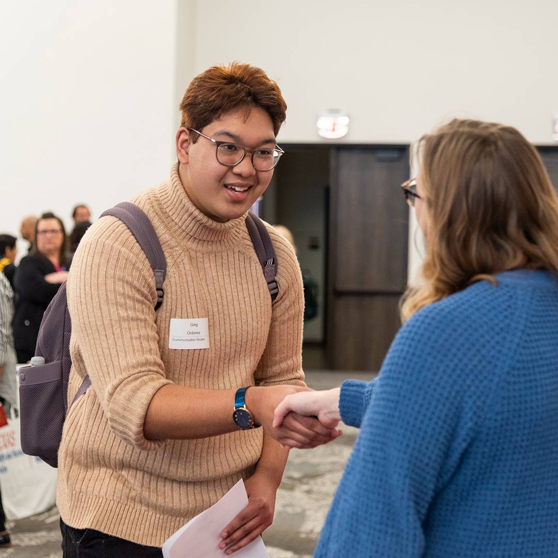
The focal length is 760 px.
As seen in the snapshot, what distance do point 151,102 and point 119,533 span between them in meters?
7.76

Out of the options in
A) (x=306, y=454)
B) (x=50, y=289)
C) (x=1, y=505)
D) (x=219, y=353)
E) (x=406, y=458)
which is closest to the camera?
(x=406, y=458)

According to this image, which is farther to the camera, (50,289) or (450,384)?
(50,289)

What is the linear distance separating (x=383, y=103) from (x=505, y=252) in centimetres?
859

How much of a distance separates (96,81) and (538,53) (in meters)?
5.30

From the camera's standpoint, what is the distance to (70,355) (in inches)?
68.2

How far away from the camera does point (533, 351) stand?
1089mm

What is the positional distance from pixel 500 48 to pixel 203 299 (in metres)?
8.66

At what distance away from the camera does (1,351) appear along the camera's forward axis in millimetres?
4168

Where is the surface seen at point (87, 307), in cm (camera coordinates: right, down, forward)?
(-38, 6, 150)

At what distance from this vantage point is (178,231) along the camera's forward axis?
5.49ft

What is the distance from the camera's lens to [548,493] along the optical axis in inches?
44.6

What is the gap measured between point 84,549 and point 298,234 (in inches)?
493

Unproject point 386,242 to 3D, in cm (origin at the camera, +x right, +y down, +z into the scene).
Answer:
(135, -46, 963)

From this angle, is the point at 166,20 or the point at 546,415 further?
the point at 166,20

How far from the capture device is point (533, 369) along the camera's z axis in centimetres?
108

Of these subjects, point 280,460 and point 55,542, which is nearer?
point 280,460

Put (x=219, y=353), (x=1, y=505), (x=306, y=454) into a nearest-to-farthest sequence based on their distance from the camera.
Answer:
(x=219, y=353), (x=1, y=505), (x=306, y=454)

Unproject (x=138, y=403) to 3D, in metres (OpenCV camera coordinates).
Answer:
(-0.27, 0.23, 1.44)

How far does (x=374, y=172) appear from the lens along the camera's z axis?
957cm

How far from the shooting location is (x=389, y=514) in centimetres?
107

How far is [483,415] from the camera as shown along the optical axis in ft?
3.48

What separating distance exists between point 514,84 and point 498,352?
8.94 m
